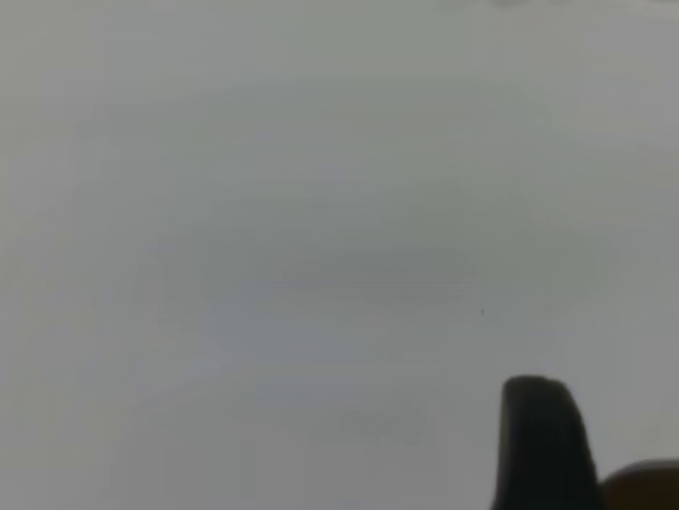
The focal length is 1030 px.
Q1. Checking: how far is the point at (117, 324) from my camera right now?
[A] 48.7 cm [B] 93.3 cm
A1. [A]

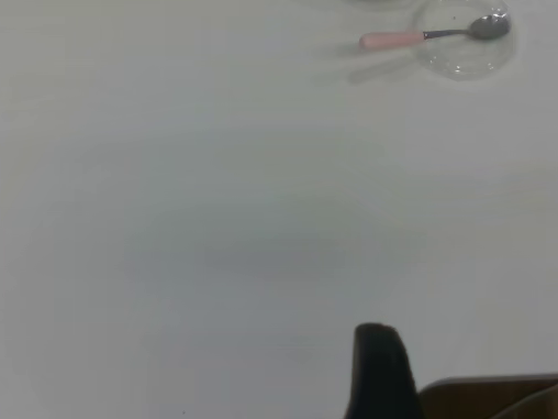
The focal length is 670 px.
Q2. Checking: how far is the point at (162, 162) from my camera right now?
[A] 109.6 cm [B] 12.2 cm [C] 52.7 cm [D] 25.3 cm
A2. [C]

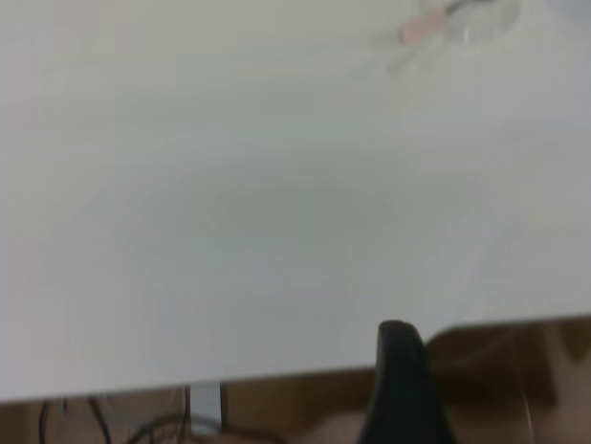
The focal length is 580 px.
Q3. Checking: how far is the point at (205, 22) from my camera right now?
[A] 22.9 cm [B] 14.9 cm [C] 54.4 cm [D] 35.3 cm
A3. [C]

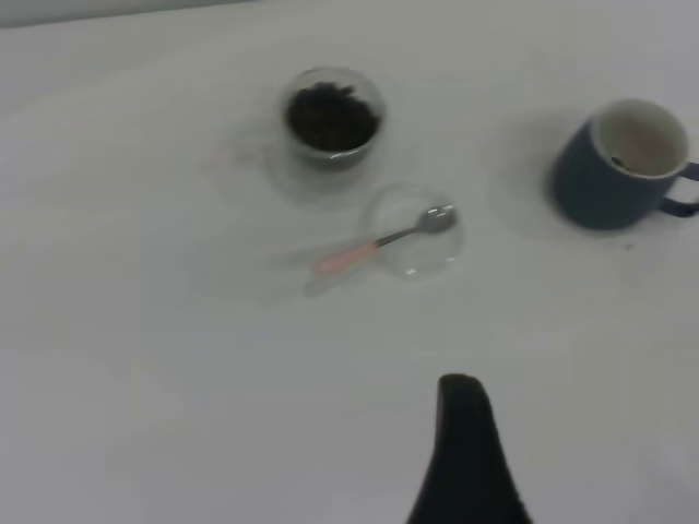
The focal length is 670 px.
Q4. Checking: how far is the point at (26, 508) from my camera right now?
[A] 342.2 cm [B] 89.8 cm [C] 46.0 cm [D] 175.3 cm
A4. [C]

